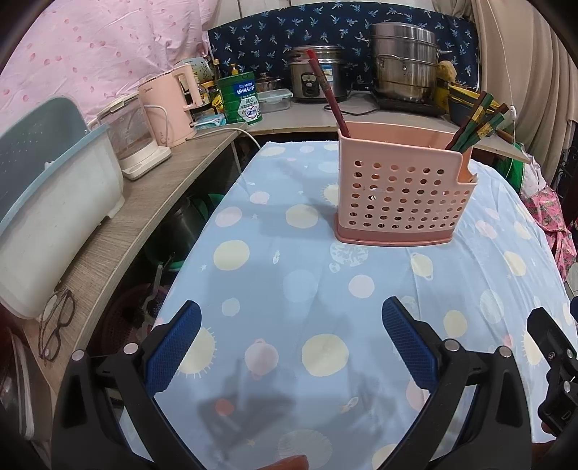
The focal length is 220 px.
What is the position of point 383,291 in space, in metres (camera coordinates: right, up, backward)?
(0.108, -0.066, -0.236)

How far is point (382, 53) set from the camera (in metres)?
0.548

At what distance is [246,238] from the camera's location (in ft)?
1.042

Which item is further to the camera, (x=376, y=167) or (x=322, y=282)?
(x=322, y=282)

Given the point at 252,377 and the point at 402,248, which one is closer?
the point at 252,377

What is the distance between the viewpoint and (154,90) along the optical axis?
0.451 metres

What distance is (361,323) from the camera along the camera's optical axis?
0.213 metres

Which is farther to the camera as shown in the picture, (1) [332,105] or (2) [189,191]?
(2) [189,191]

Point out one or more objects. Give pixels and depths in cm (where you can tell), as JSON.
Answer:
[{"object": "white tub", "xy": [51, 203]}, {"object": "pink perforated utensil holder", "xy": [401, 188], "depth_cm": 21.8}, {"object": "blue spotted tablecloth", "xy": [300, 289], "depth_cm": 25.2}, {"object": "wooden counter", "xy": [144, 216], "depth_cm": 32.9}]

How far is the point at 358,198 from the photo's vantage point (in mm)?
243

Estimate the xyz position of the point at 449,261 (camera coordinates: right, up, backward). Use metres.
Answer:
(0.219, -0.037, -0.245)

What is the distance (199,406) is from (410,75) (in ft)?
3.221

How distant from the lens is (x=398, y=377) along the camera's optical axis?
16.5cm

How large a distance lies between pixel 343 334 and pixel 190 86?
2.317 ft

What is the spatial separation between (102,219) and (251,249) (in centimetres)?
35.7

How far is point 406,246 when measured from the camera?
275mm

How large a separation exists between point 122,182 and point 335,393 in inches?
20.08

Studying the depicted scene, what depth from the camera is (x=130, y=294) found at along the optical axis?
519 millimetres
